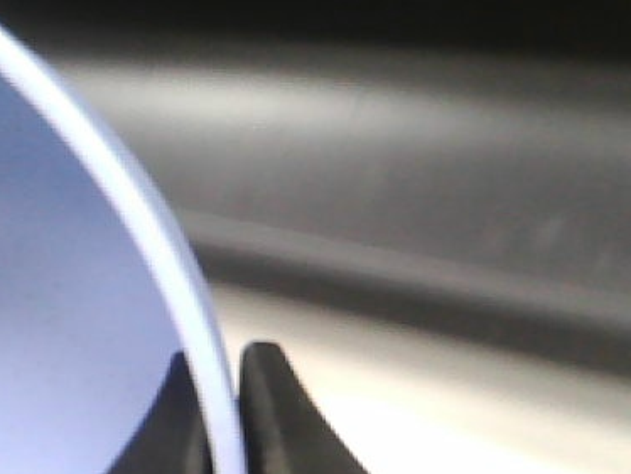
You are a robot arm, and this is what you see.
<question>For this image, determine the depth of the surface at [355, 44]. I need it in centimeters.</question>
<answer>Roughly 33 cm.</answer>
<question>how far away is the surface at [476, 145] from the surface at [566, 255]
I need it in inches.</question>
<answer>Best guess: 2 in.</answer>
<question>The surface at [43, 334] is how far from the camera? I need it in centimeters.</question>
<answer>Somewhere near 14 cm.</answer>
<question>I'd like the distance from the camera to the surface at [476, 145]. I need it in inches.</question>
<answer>About 12 in.</answer>
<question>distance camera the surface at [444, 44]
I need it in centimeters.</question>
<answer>Looks like 31 cm.</answer>
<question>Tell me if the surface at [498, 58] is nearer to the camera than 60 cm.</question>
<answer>Yep</answer>
